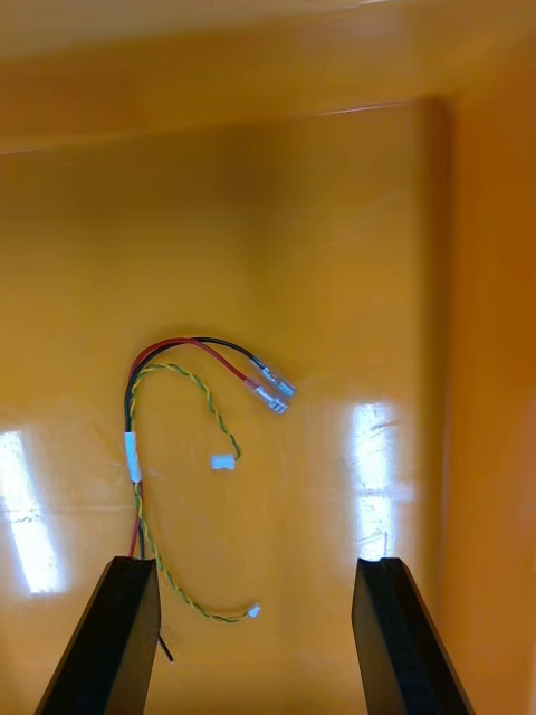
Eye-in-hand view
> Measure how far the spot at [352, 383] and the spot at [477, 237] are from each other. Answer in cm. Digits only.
7.2
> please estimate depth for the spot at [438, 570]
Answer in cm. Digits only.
20.5
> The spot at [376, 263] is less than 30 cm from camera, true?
Yes.
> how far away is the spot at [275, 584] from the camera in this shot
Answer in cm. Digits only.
21.2
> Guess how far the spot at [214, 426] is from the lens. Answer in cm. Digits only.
19.1
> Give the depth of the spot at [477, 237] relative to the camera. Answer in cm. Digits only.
15.8
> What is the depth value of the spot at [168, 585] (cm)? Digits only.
21.5
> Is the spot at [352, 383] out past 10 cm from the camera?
Yes.
